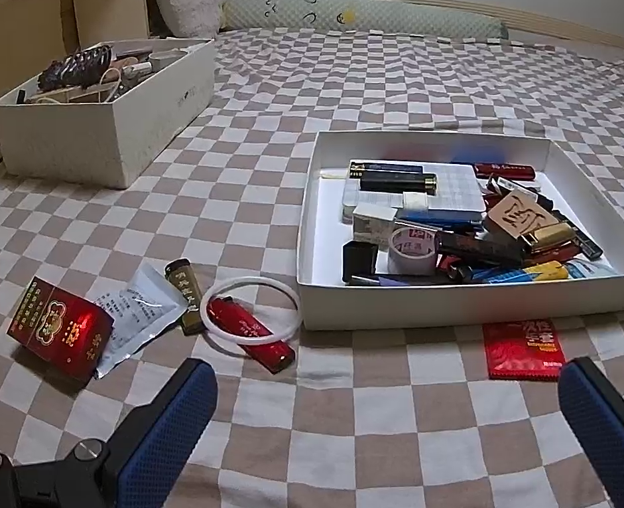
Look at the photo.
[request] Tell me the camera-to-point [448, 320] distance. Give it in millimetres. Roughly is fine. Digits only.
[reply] 293
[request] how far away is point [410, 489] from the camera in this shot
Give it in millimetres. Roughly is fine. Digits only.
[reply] 201
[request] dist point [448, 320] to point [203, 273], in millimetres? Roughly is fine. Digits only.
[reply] 211
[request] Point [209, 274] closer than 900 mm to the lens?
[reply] Yes.
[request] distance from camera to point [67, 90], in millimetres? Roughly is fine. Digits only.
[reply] 469
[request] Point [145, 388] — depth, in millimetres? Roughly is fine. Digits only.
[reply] 259
